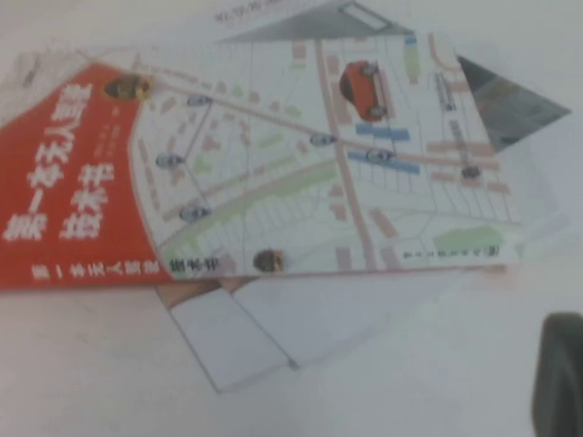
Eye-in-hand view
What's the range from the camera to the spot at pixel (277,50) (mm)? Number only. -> 428
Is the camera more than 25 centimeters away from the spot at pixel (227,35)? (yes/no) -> Yes.
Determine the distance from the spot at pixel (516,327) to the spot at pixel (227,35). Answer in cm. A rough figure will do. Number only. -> 29
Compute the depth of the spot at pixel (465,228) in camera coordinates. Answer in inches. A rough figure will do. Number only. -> 12
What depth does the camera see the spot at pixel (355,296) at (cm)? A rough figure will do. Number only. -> 30
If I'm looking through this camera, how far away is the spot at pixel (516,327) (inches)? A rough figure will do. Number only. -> 11
